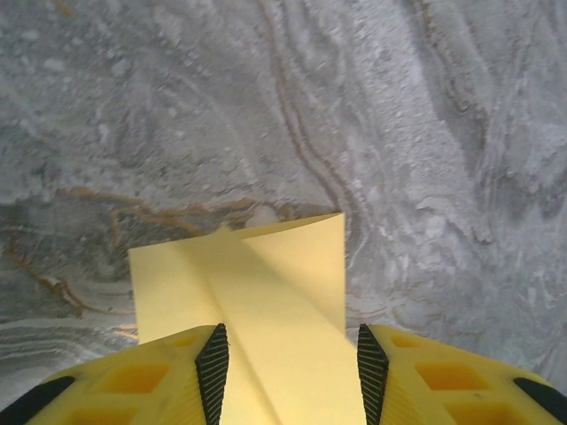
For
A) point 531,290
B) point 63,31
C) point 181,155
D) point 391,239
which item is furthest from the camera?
point 531,290

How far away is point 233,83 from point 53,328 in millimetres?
93

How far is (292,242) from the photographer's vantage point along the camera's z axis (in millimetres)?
145

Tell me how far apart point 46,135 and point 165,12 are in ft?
0.165

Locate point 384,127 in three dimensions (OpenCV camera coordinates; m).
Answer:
(0.050, -0.044, 0.178)

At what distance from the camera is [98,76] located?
9.5 cm

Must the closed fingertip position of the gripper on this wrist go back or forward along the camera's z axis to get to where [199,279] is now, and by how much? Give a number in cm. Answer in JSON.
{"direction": "forward", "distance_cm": 2.7}

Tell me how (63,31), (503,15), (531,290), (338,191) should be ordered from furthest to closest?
(531,290), (503,15), (338,191), (63,31)

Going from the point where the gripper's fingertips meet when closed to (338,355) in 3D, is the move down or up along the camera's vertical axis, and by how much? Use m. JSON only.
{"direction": "down", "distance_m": 0.035}

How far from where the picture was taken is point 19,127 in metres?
0.085

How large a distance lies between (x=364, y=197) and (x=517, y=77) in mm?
214

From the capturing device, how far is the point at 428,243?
0.217 metres

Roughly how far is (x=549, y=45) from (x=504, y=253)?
0.665 ft

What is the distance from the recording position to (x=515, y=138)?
0.961 feet

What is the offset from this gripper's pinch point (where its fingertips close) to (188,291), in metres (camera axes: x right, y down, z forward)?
(-0.035, -0.008, 0.025)

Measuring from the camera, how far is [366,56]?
163 millimetres

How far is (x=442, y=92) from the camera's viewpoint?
0.210 meters

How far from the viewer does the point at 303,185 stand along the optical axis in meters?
0.146

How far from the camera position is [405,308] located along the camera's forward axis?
0.207 meters

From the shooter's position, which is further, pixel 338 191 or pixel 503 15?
pixel 503 15

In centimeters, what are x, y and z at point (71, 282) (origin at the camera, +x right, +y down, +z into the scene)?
(-6.0, 1.9, 9.6)

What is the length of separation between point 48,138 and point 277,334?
0.106 meters

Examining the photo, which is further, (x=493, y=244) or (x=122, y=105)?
(x=493, y=244)

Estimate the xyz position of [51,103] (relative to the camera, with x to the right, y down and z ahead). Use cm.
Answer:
(-6.1, -2.8, 8.9)

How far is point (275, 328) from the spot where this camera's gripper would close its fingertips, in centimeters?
5.3

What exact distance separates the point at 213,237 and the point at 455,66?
19.2 centimetres

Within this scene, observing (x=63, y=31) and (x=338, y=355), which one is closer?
(x=63, y=31)
